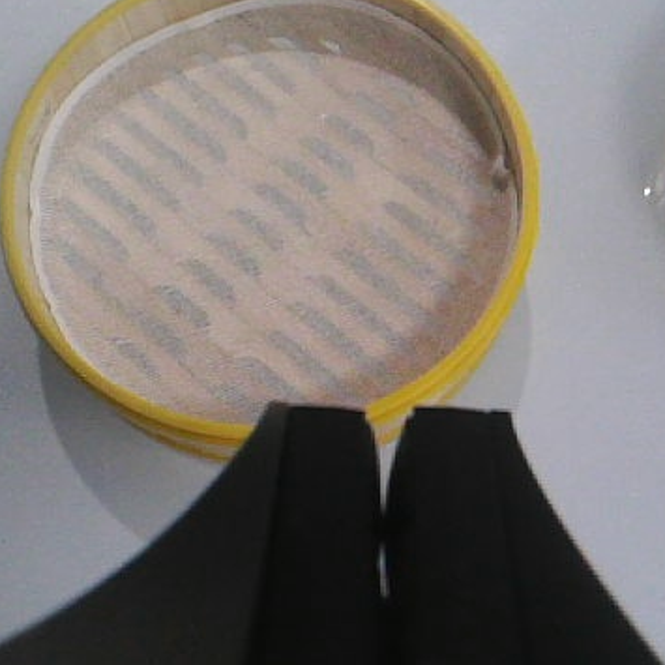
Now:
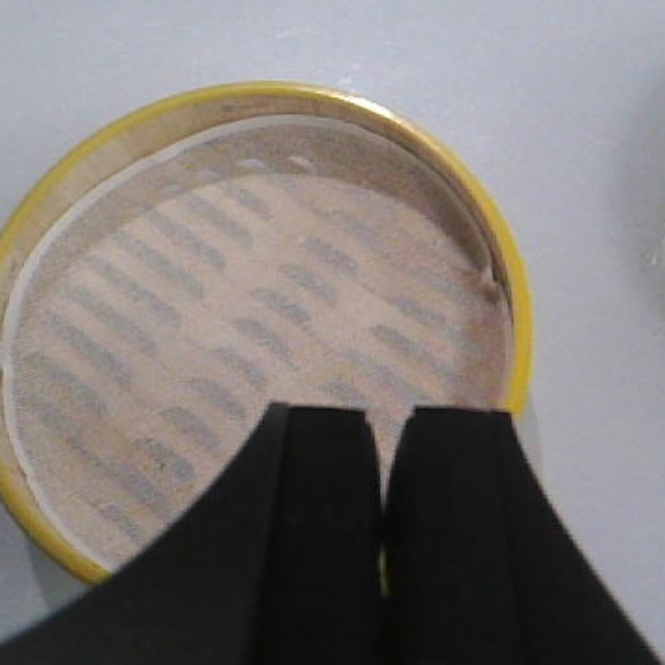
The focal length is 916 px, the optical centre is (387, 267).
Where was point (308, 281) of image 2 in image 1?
[327, 156]
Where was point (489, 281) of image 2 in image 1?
[500, 169]
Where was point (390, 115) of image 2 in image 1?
[422, 0]
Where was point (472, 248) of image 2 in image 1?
[486, 137]
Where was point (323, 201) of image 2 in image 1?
[346, 81]
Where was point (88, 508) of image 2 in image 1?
[107, 343]
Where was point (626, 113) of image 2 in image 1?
[640, 29]
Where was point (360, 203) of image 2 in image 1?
[382, 86]
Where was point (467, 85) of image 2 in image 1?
out of view
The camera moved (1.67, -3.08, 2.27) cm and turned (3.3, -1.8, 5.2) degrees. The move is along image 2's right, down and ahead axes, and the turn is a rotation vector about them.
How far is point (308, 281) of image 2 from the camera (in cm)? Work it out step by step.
In image 1: (327, 156)
Lens distortion: small
With the camera's turn undone = (327, 156) rotated by (-3.3, 1.8, -5.2) degrees = (349, 214)
Disparity in y = 214 - 281 = -67 px
Pixels from centre = 214 - 267 = -53 px
Depth = (focal length * move down - pixels from centre * move ahead) / disparity = (916 * (-3.08) - (-53) * 2.27) / (-67) = (-2821.28 - (-120.31)) / (-67) = -2700.97 / (-67) = 40.3 cm
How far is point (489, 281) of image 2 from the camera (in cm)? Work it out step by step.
In image 1: (500, 169)
Lens distortion: small
With the camera's turn undone = (500, 169) rotated by (-3.3, 1.8, -5.2) degrees = (522, 211)
Disparity in y = 211 - 281 = -70 px
Pixels from centre = 211 - 267 = -56 px
Depth = (focal length * move down - pixels from centre * move ahead) / disparity = (916 * (-3.08) - (-56) * 2.27) / (-70) = (-2821.28 - (-127.12)) / (-70) = -2694.16 / (-70) = 38.5 cm
